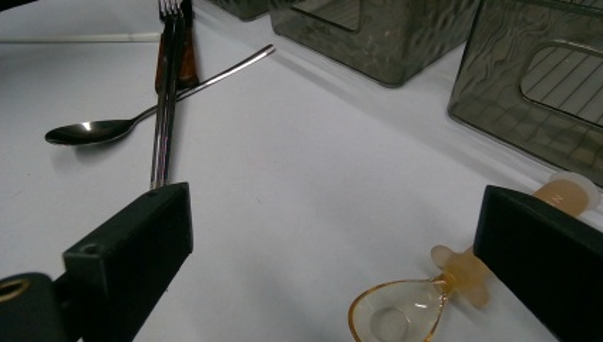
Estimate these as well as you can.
- Order the small amber spoon at (x=397, y=314) and pixel (x=310, y=220) by distance to the camera: which is closest?
- The closer one is the small amber spoon at (x=397, y=314).
- How far from the camera would you say pixel (x=425, y=116) is?
- That's 20.3 cm.
- What depth does the camera see pixel (x=252, y=299) at?
- It's 13.6 cm away.
- distance from the small amber spoon at (x=397, y=314) to pixel (x=252, y=299)?
- Close to 6.2 cm.
- Pixel (x=440, y=67) to pixel (x=425, y=116), how far?
- approx 6.0 cm
- What's the depth to pixel (x=41, y=240)?
- Depth: 16.7 cm.
- Estimate the camera's range to pixel (x=440, y=67).
- It's about 23.6 cm away.
